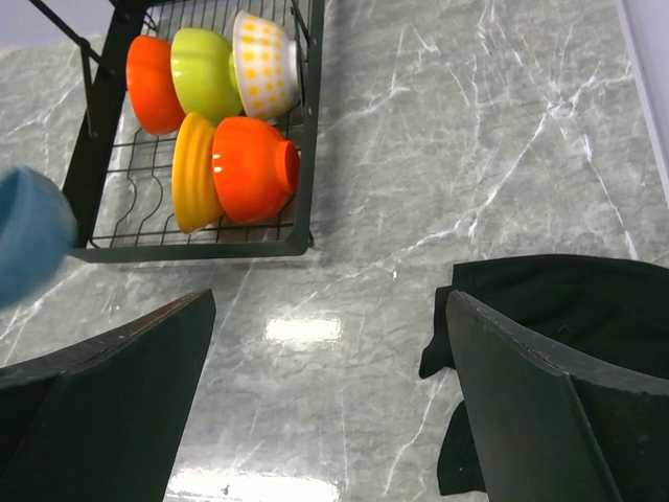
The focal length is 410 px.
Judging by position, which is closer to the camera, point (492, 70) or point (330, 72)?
point (492, 70)

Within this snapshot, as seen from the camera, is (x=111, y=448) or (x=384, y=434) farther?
(x=384, y=434)

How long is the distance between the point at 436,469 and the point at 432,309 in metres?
0.142

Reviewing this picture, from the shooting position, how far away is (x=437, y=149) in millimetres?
457

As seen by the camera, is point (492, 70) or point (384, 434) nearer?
point (384, 434)

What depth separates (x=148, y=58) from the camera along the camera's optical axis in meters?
0.446

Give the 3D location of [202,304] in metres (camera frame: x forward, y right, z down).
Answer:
(0.137, -0.047, 0.019)

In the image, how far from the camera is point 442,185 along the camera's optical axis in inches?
17.41

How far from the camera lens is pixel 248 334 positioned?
439 millimetres

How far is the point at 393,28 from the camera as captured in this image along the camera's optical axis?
523mm

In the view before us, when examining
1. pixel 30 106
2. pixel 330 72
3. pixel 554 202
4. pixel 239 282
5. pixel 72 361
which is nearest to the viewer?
pixel 72 361

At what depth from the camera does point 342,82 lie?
51.5 centimetres

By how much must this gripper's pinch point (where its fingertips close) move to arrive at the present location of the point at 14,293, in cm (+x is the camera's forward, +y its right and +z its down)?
(13.8, -22.7, 1.3)

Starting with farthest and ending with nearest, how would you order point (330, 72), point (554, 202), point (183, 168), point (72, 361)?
point (330, 72), point (554, 202), point (183, 168), point (72, 361)

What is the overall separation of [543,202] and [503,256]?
0.070 meters

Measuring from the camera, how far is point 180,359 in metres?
0.119

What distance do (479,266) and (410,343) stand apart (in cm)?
10.0

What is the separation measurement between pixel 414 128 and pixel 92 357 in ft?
1.444

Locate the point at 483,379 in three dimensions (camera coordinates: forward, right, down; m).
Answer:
(0.112, 0.039, 0.036)

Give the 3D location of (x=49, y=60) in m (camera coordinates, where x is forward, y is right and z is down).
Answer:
(0.661, -0.477, -0.307)

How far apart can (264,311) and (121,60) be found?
40.3 centimetres

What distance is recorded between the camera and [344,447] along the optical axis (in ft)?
1.256

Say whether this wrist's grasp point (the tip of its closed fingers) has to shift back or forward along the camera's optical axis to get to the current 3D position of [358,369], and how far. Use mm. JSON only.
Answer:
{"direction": "forward", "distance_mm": 253}

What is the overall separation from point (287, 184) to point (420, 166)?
152mm

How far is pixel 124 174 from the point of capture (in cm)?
52.7

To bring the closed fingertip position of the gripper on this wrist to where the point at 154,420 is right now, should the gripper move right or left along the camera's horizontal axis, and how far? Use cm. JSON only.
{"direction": "left", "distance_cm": 4.2}

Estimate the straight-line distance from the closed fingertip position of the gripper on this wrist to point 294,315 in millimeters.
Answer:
293
